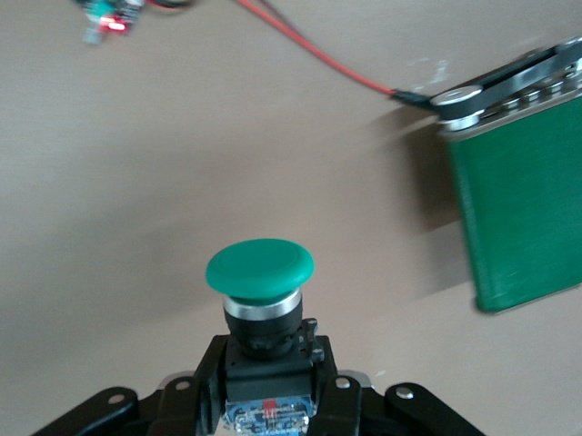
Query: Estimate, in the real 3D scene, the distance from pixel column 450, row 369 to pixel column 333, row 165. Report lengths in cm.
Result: 28.4
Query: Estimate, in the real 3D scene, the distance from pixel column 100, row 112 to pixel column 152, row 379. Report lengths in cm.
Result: 26.7
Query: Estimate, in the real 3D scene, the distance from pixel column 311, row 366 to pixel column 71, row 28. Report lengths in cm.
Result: 26.5
